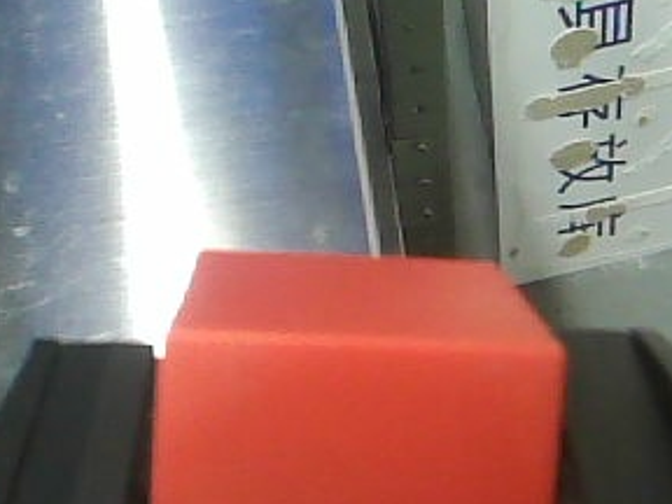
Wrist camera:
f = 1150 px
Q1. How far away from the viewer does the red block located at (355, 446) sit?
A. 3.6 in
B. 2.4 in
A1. A.

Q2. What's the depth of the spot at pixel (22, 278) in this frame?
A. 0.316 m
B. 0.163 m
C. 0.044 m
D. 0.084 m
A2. A.

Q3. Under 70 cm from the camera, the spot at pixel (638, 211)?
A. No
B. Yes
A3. A.

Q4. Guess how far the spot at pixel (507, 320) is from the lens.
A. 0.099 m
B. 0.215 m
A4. A.

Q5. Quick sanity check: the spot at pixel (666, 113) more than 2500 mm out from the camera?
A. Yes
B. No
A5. B.

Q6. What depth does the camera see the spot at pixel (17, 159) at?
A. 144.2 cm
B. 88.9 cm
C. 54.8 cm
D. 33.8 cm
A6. D.

